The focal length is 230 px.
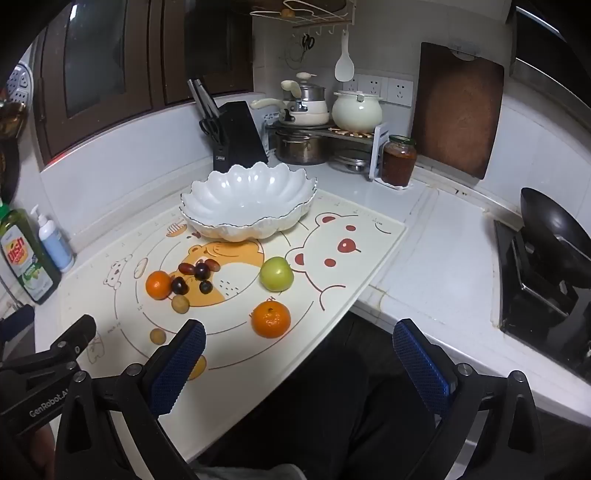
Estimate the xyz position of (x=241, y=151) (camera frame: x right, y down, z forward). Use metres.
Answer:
(-0.168, -0.298, 0.604)

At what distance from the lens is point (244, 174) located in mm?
537

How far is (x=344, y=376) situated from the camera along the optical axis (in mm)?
358

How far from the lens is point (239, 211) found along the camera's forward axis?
48.7cm

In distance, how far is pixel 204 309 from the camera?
0.990ft

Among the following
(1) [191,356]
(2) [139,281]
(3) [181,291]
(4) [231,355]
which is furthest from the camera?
(2) [139,281]

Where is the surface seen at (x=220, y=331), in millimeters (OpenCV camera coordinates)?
(-103, 101, 276)

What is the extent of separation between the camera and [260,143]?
2.132ft

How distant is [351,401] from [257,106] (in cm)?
70.9

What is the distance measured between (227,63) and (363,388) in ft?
3.29

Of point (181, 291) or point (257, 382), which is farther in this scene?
point (181, 291)

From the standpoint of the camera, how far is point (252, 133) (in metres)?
0.60

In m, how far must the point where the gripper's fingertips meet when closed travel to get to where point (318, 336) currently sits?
0.16

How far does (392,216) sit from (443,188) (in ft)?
1.08

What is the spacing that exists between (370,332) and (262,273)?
226mm

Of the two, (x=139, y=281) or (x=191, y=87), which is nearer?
(x=139, y=281)

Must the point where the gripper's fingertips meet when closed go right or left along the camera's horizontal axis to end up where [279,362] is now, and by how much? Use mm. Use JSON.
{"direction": "left", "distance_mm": 24}

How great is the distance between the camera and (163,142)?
0.50 metres

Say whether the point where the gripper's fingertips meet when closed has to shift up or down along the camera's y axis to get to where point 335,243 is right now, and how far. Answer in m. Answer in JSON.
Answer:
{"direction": "up", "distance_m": 0.056}

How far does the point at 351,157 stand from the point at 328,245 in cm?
38.2

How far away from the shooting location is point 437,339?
0.854 feet

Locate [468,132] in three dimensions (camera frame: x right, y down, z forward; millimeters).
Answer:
(500, -358, 457)

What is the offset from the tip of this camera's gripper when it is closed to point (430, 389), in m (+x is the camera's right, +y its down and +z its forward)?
(0.049, 0.015, -0.065)

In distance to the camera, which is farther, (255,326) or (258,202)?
(258,202)

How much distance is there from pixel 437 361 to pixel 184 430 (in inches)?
10.20

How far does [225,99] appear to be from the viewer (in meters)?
0.59

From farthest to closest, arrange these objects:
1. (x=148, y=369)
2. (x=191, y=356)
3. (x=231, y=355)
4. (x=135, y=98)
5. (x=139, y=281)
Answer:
(x=135, y=98)
(x=139, y=281)
(x=231, y=355)
(x=191, y=356)
(x=148, y=369)
